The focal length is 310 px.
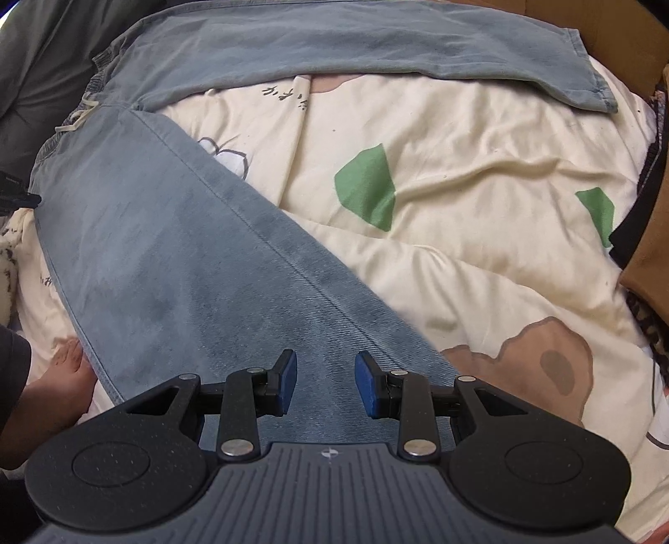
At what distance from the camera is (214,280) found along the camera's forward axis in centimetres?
23.5

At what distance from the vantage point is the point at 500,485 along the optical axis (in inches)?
1.58

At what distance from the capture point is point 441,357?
0.180 metres

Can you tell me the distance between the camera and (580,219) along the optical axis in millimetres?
191

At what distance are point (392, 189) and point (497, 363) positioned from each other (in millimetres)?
152

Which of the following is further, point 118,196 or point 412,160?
point 118,196

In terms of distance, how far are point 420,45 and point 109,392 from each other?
510 millimetres

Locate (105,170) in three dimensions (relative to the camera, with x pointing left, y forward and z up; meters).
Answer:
(0.329, 0.347, 0.159)

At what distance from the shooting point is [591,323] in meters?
0.155

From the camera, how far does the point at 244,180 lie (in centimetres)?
25.8

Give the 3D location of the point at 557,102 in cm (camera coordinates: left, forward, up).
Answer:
(-24.8, 22.4, 19.1)

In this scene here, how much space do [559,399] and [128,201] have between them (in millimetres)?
451

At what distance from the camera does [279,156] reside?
269 mm

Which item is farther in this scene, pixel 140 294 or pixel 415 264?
pixel 140 294

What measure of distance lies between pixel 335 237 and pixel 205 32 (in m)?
0.464

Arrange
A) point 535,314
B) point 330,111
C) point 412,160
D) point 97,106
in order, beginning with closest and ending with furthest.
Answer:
point 535,314 → point 412,160 → point 330,111 → point 97,106

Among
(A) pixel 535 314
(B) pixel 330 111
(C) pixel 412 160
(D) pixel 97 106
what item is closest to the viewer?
(A) pixel 535 314

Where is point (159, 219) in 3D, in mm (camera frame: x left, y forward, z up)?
(171, 276, 60)

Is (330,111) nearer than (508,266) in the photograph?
No

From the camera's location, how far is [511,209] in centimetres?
20.5

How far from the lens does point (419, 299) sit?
0.196 m

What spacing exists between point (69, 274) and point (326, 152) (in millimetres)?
368

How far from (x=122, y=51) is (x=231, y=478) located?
0.831 metres
